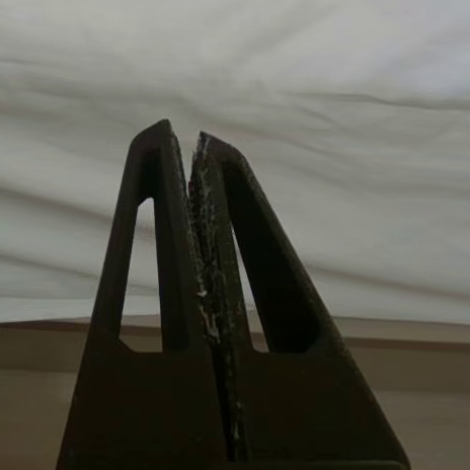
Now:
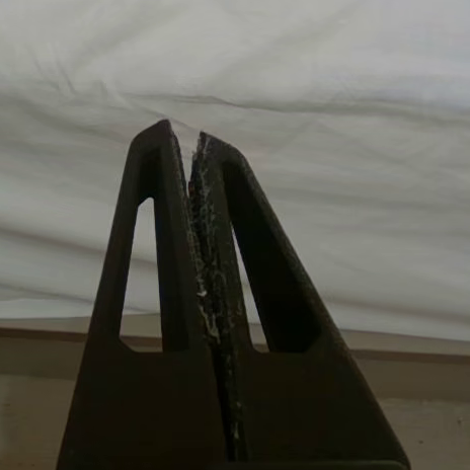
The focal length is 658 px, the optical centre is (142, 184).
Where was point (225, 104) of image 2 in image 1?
[377, 102]
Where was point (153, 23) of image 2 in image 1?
[309, 23]
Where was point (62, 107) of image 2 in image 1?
[218, 105]
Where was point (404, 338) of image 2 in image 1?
out of view
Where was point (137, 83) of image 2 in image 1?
[295, 81]
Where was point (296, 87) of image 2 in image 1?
[449, 85]
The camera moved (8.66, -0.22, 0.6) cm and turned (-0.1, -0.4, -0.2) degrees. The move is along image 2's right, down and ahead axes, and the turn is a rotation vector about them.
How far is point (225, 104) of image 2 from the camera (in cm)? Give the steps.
Match in image 1: (377, 102)
Lens distortion: small
Corrected for the turn = (377, 102) rotated by (0.1, 0.4, 0.2) degrees = (383, 101)
Disparity in x = 383 - 225 = 158 px
Pixels from centre = 383 - 142 = 241 px
Depth = (focal length · move right - pixels from centre · move ahead) / disparity = (658 · 8.66 - 241 · 0.6) / 158 = (5698.28 - 144.6) / 158 = 5553.68 / 158 = 35.1 cm
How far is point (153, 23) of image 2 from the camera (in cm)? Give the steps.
Match in image 1: (309, 23)
Lens distortion: small
Corrected for the turn = (309, 23) rotated by (0.1, 0.4, 0.2) degrees = (315, 22)
Disparity in x = 315 - 153 = 162 px
Pixels from centre = 315 - 142 = 173 px
Depth = (focal length · move right - pixels from centre · move ahead) / disparity = (658 · 8.66 - 173 · 0.6) / 162 = (5698.28 - 103.8) / 162 = 5594.48 / 162 = 34.5 cm
